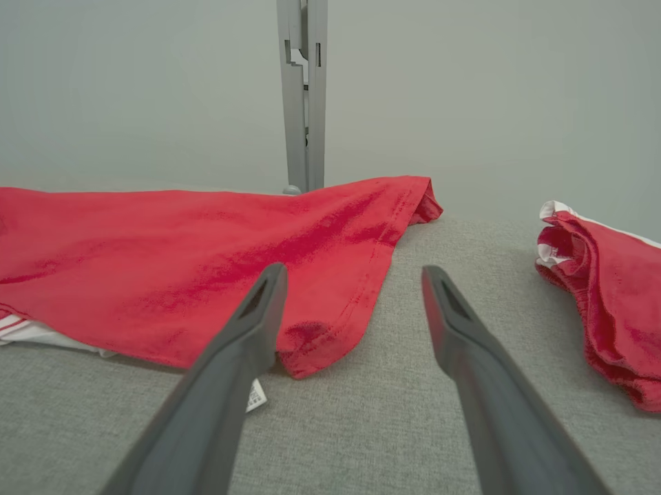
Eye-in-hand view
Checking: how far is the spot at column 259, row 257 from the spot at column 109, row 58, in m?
My estimate is 0.622m.
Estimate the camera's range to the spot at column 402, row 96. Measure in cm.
Maybe 58.3cm.
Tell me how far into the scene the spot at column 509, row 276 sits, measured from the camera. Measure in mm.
It's roughly 277mm from the lens.
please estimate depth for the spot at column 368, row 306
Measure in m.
Somewhere near 0.230m.
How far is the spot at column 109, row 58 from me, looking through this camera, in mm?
Depth: 623mm.
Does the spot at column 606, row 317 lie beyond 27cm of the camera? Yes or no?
No.
